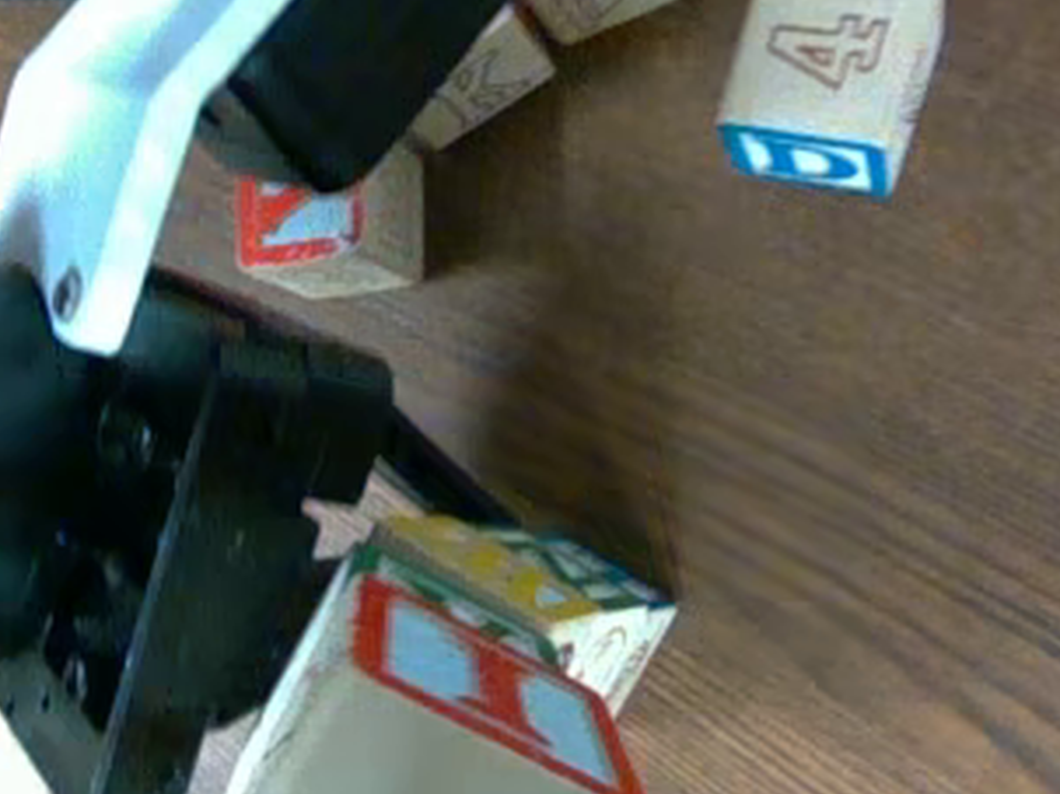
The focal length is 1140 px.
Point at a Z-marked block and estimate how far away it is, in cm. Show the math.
Pixel: (848, 12)
Opposite edges: (744, 44), (924, 89)
Size in pixels = sqrt((924 - 744)**2 + (89 - 44)**2) = 186 px
True size ~ 3.1 cm
Depth = focal length * true size / size in pixels = 1140 * 3.1 / 186 = 19.0 cm
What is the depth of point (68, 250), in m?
0.149
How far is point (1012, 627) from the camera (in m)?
0.208
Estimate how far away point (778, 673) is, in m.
0.225
